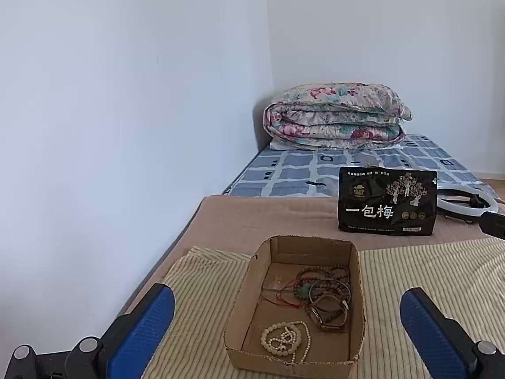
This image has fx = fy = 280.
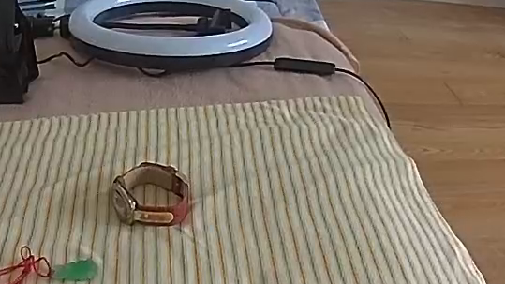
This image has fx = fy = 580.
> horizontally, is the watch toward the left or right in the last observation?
left
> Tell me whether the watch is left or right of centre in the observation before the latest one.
right
